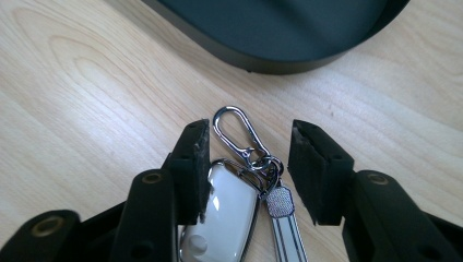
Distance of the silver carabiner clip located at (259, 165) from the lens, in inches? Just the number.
5.8
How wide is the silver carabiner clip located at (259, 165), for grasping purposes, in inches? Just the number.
0.7
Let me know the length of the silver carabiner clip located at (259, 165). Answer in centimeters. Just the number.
4.6
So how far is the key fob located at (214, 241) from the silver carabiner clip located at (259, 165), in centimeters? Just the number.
5.2
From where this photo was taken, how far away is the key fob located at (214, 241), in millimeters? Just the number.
137
